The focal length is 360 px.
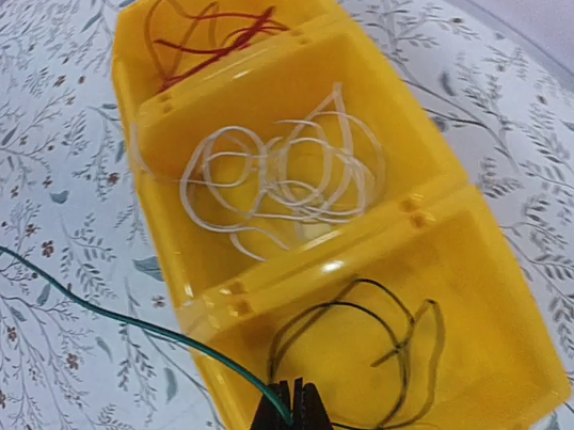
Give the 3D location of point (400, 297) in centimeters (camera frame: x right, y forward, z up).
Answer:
(7.1, 21.8, -5.2)

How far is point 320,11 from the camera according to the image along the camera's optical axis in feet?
0.669

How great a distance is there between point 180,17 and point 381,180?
7.87 inches

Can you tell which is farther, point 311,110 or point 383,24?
point 383,24

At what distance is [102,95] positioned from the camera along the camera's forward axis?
317 millimetres

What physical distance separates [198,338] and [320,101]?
165 mm

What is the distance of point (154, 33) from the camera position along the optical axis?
0.840 feet

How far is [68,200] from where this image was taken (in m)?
0.292

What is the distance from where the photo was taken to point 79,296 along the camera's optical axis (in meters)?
0.265

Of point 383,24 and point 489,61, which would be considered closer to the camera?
point 489,61

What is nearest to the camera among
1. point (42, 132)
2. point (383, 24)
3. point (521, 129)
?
point (521, 129)

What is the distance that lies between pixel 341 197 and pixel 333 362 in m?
0.107

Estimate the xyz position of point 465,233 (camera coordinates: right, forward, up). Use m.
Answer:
(0.089, 0.167, -0.009)

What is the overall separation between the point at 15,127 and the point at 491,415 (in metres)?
0.518

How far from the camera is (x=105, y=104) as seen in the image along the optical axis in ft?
1.028

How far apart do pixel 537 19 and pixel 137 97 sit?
0.358m

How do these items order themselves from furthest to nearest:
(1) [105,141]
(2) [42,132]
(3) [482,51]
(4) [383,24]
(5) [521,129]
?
1. (2) [42,132]
2. (1) [105,141]
3. (4) [383,24]
4. (3) [482,51]
5. (5) [521,129]

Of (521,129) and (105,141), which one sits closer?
(521,129)

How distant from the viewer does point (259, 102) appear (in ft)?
0.711

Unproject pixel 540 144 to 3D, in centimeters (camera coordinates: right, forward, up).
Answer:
(19.2, 22.7, 5.3)

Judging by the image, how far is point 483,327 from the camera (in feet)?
0.658

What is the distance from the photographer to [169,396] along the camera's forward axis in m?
0.230

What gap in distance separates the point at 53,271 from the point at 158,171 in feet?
0.514
